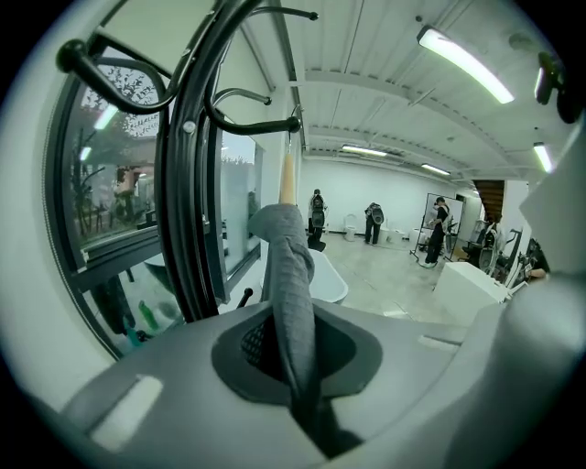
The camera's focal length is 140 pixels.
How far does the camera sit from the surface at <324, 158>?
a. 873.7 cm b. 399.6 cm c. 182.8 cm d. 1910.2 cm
b
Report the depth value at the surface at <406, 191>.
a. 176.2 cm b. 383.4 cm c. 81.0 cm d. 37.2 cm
b
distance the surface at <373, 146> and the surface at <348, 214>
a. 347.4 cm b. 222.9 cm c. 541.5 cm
b
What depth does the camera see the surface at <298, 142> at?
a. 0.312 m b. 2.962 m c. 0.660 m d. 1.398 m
b
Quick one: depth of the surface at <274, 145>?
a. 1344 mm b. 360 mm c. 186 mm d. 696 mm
a
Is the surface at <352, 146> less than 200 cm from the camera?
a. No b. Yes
a
